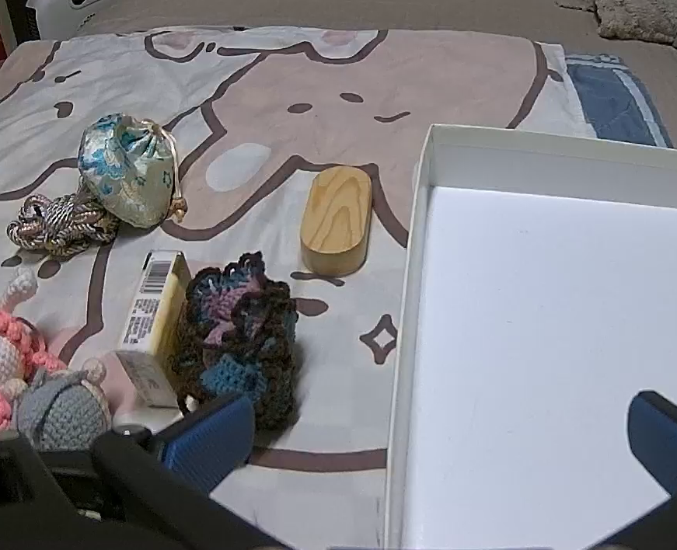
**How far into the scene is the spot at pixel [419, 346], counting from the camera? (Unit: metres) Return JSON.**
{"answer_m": 0.326}

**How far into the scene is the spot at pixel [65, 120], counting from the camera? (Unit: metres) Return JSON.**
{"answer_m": 0.556}

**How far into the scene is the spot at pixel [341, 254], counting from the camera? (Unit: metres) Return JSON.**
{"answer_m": 0.374}

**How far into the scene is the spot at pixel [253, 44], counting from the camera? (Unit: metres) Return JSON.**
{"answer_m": 0.620}

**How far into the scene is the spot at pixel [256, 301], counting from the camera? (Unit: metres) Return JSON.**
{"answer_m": 0.291}

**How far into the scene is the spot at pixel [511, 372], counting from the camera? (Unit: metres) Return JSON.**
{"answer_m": 0.306}

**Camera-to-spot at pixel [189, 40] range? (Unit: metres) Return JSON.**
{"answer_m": 0.644}

